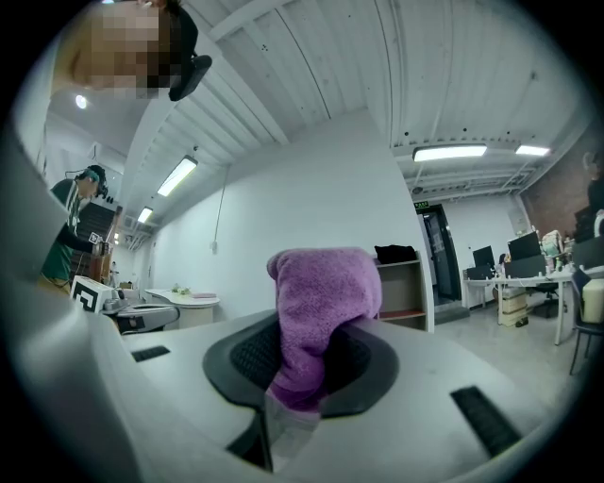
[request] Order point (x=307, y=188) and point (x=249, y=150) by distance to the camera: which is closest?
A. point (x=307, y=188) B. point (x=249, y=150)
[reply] A. point (x=307, y=188)
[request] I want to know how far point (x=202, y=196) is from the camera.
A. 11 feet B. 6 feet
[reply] B. 6 feet
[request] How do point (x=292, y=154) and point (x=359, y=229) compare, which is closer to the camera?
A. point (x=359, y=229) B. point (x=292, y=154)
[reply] A. point (x=359, y=229)
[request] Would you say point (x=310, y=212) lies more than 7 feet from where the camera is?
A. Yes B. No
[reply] B. No
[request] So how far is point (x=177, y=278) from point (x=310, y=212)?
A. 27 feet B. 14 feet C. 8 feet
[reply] C. 8 feet
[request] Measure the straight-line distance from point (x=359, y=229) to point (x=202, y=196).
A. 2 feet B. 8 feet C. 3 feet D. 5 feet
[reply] B. 8 feet
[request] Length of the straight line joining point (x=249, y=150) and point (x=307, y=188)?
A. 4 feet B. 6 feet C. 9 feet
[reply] A. 4 feet
